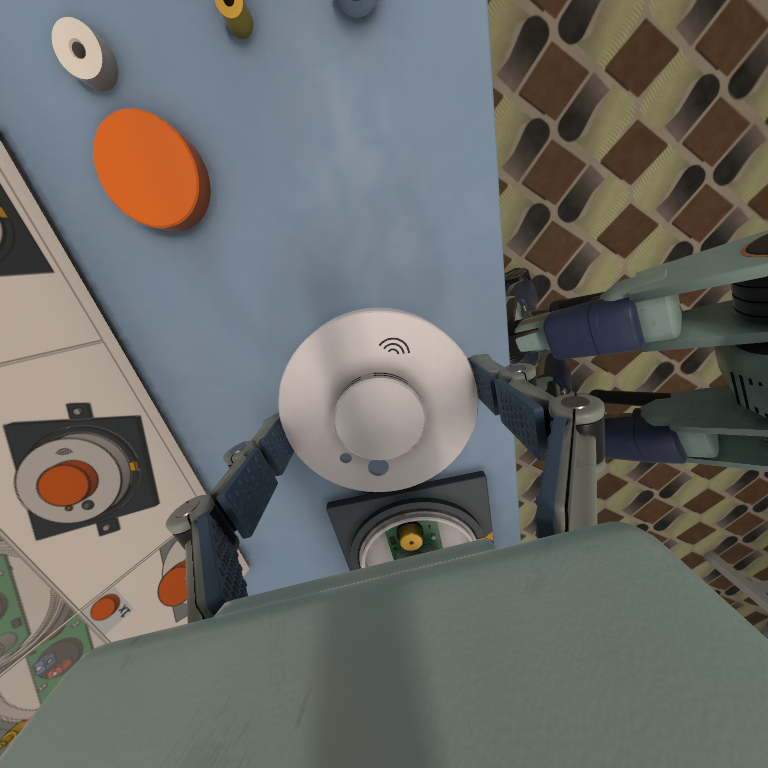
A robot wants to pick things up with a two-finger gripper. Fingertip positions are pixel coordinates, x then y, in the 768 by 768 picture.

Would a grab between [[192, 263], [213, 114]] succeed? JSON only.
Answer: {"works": false, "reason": "slips"}

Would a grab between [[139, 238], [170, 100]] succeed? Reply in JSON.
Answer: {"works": true}

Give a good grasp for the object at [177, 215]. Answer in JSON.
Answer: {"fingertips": [[149, 242], [171, 102]]}

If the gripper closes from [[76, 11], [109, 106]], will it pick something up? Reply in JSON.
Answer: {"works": true}

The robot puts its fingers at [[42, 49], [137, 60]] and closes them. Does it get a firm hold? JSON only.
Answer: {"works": true}

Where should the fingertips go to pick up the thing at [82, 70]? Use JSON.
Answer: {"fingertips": [[79, 103], [105, 13]]}

